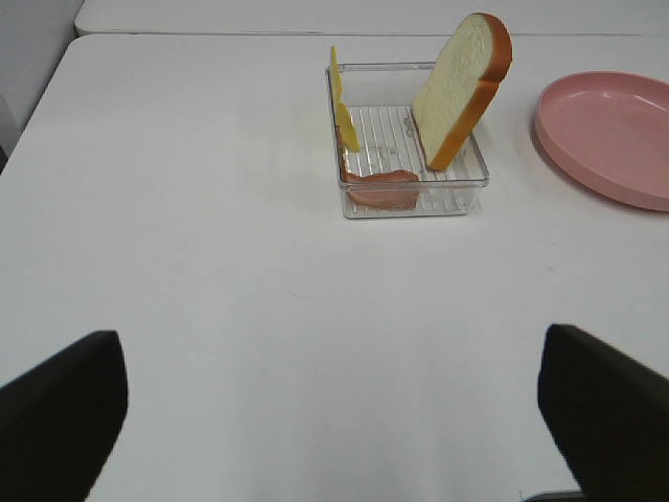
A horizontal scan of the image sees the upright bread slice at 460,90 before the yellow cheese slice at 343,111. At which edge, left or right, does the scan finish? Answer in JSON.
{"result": "left"}
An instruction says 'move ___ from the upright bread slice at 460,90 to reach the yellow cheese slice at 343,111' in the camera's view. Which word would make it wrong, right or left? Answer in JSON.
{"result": "right"}
